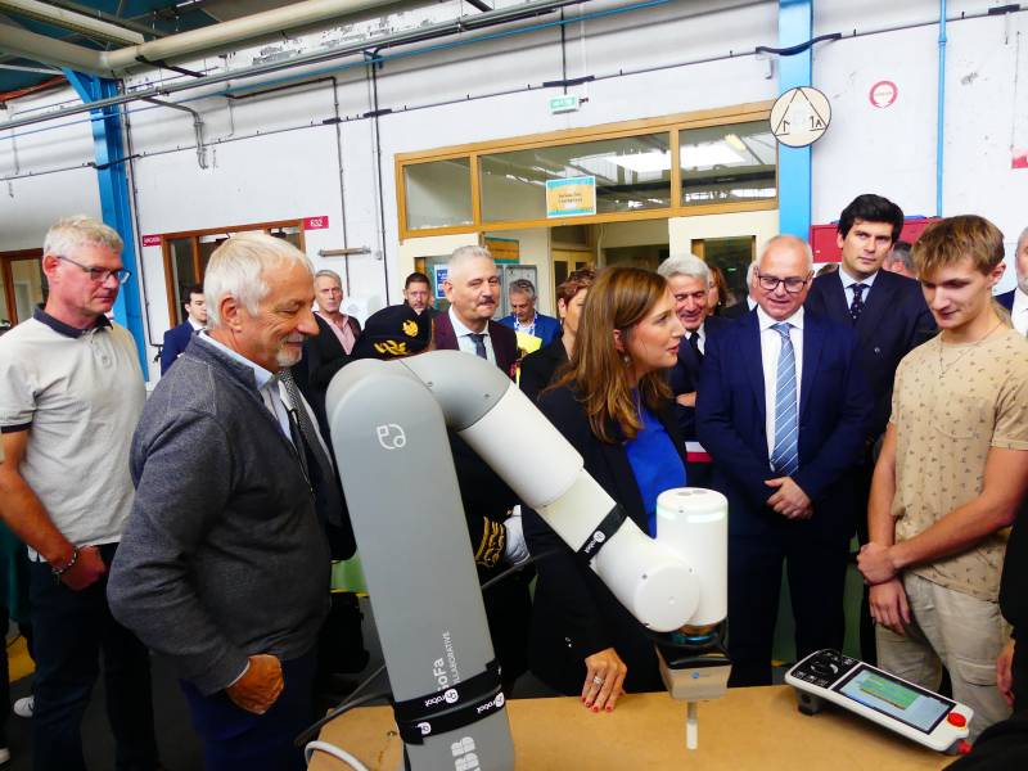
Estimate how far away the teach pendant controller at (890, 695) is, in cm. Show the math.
Opposite edges: (784, 673), (970, 728)
Physical span ≈ 27.6 cm
Apparent span = √((970 − 784)² + (728 − 673)²) = 194 px
Focal length ≈ 650 px
Distance = focal length × physical span / apparent span = 650 × 27.6 / 194 = 92.5 cm
